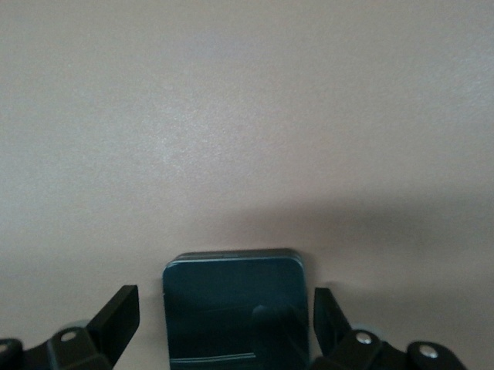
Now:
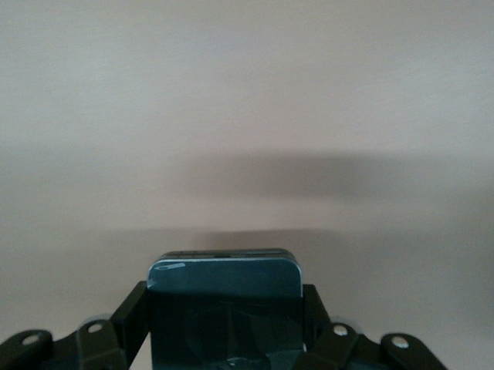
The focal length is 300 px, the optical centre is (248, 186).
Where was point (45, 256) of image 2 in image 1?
[222, 163]
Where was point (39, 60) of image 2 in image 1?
out of view
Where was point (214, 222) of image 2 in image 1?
[445, 62]
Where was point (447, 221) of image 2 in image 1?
out of view
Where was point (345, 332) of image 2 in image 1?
on the gripper
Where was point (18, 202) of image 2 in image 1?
[184, 97]
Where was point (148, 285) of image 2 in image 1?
on the gripper
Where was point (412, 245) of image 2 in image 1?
out of view
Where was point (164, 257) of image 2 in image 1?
moved
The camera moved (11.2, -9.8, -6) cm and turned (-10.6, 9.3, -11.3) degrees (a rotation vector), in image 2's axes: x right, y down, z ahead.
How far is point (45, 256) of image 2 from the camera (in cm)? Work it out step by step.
Match in image 1: (222, 163)
Lens distortion: small
With the camera's turn undone = (222, 163) rotated by (10.6, -9.3, 11.3) degrees = (181, 95)
Parallax in y = 95 - 256 = -161 px
Pixels from centre = 95 - 186 = -91 px
Depth = (focal length × move down - pixels from centre × move ahead) / parallax = (300 × (-9.8) - (-91) × (-6)) / (-161) = (-2940 - 546) / (-161) = -3486 / (-161) = 21.7 cm
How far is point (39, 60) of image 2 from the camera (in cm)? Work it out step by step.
Match in image 1: out of view, so can't triangulate
Estimated depth ≈ 18.8 cm
